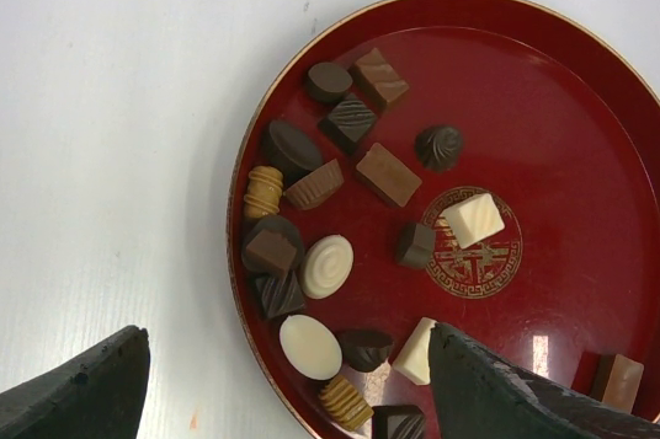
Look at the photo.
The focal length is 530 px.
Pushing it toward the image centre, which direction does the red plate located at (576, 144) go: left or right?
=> left
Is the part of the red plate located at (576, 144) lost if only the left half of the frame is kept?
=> yes
